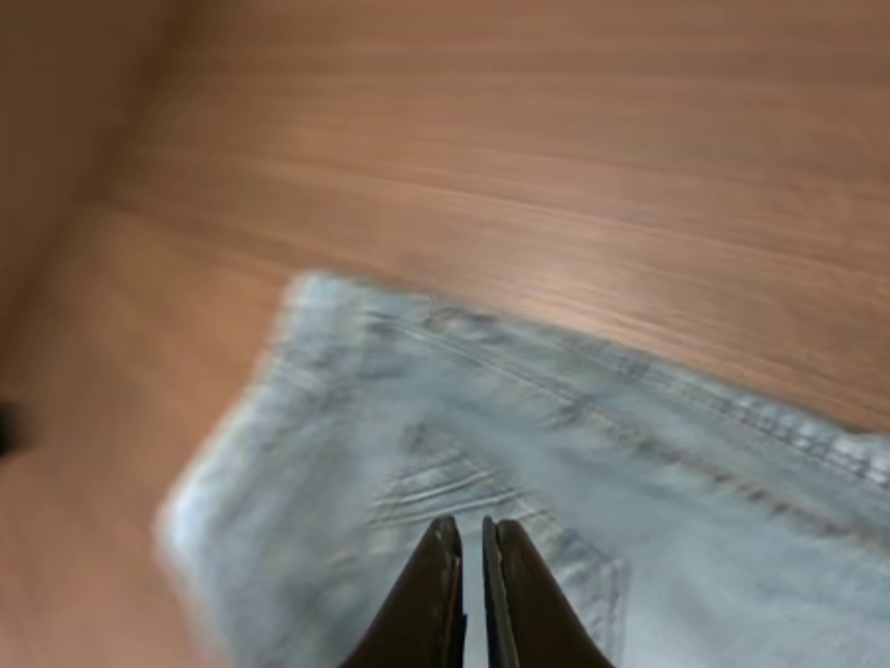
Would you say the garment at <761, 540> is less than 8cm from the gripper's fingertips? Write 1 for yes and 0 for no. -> 0
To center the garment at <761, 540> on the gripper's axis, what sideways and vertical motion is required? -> right 9.2cm, down 8.8cm
